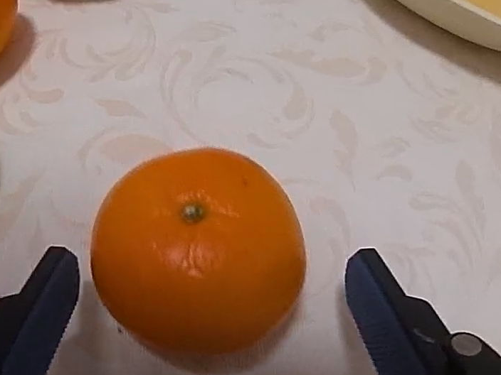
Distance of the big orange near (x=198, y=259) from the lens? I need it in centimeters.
9.6
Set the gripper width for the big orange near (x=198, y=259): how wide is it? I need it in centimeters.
5.5
